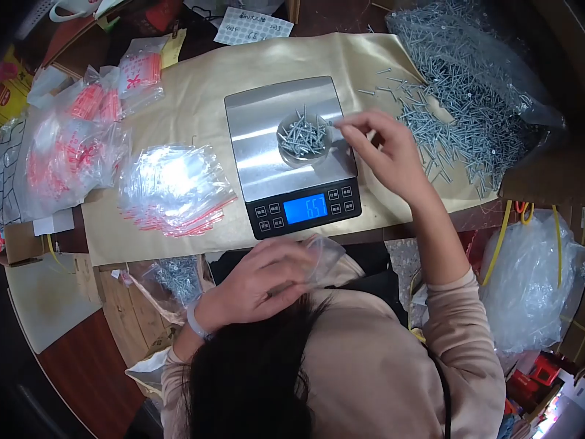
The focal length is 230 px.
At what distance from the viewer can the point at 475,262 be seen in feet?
1.716

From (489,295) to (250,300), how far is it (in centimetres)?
58.7

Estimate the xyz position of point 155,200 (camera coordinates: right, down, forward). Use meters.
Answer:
(-0.222, -0.030, 0.316)

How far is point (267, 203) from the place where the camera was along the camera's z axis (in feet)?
1.034

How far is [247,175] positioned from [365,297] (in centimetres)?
25.1

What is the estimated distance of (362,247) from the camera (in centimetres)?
40.3

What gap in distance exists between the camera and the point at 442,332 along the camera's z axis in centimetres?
21.8

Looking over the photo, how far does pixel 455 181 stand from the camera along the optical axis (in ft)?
1.106

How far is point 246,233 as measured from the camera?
34.0 cm

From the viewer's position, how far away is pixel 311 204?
0.323 m

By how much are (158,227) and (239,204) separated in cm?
14.4

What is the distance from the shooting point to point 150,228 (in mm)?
327

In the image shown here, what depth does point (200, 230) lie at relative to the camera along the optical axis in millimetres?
333

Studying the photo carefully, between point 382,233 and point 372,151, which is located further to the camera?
point 382,233

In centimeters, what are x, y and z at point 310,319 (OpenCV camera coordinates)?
(2.0, 11.6, 24.3)

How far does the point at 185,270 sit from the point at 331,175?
44.0 centimetres

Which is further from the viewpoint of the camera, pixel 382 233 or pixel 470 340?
pixel 382 233

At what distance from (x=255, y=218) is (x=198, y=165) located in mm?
124

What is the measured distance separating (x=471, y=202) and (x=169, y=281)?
733mm

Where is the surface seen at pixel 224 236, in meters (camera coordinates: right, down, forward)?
(-0.106, 0.027, 0.338)
